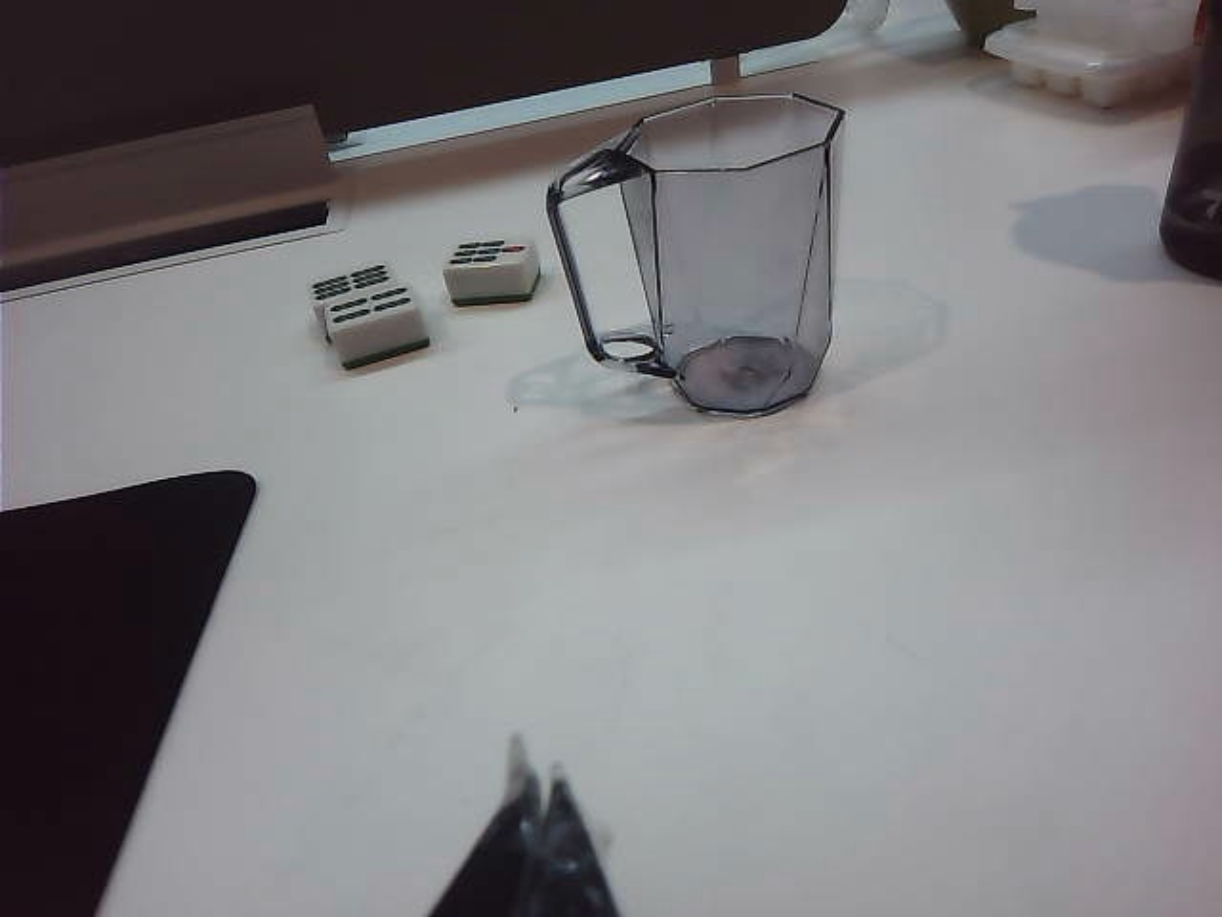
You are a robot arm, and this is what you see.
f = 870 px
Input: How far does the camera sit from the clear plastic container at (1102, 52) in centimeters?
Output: 51.9
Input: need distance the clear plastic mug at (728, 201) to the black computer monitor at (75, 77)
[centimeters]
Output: 55.9
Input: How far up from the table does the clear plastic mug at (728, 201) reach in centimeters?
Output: 10.2
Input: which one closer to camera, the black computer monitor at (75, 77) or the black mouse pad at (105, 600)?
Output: black mouse pad
